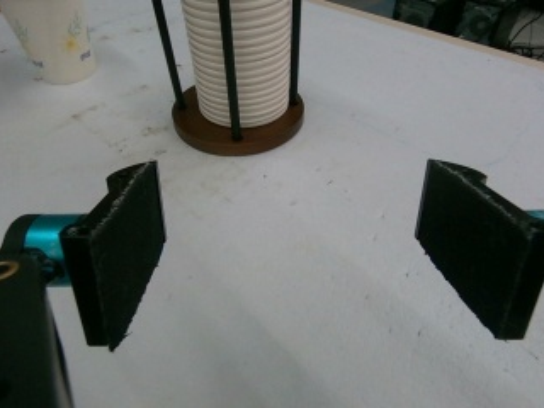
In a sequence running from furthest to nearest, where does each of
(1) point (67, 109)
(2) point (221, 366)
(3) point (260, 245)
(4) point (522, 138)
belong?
(1) point (67, 109), (4) point (522, 138), (3) point (260, 245), (2) point (221, 366)

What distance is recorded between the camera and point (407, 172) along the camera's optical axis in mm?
259

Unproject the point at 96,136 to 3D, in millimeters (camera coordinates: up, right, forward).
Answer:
(53, -140, 289)

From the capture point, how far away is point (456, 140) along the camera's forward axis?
0.287 m

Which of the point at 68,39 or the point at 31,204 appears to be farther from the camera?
the point at 68,39

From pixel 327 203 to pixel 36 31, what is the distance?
0.294 m

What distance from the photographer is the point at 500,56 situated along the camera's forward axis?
15.40 inches

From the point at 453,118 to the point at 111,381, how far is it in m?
0.305

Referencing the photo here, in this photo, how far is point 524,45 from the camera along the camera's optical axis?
67.54 inches

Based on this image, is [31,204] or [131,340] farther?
[31,204]

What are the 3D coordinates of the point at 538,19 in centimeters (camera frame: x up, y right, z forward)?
(89.3, 128.6, 181.3)

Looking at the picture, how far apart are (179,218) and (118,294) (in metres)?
0.152

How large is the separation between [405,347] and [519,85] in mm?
299

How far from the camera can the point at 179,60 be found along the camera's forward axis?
386 millimetres

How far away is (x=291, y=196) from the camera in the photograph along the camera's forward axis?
242 mm

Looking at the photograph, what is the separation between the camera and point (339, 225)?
225mm

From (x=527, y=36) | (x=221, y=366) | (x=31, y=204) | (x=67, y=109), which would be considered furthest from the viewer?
(x=527, y=36)

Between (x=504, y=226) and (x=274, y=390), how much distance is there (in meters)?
0.121

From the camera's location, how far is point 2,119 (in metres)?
0.307

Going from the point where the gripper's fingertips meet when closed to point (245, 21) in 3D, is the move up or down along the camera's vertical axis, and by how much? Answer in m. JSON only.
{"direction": "up", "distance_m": 0.118}

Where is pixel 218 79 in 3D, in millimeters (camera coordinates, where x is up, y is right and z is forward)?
(85, -37, 250)

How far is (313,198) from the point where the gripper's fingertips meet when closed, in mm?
131

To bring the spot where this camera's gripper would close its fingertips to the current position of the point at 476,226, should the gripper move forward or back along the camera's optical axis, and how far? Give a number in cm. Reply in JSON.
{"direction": "back", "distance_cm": 2.8}

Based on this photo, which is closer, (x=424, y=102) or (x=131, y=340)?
(x=131, y=340)

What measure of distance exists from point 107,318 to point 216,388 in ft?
0.335

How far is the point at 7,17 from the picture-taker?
314 mm

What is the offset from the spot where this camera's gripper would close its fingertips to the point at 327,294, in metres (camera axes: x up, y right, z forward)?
(-0.041, 0.023, 0.079)
